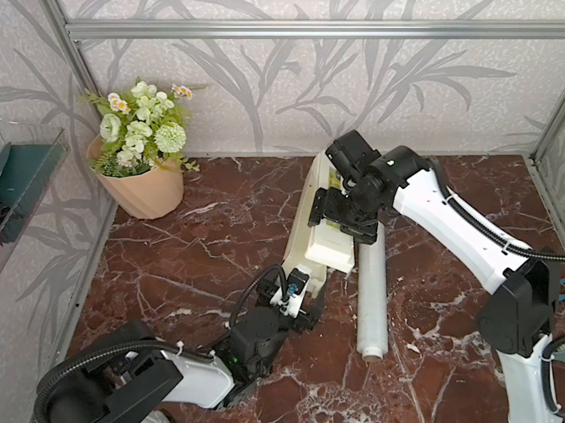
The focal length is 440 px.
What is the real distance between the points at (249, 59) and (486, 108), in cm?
63.3
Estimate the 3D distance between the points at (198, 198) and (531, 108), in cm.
91.8
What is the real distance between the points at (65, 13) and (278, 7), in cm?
45.7
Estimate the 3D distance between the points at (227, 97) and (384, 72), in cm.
40.7
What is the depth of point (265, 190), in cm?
115.3
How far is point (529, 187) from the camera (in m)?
1.163
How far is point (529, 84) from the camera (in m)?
1.110
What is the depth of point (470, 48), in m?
1.032
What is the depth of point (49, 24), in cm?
92.5
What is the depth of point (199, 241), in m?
1.051
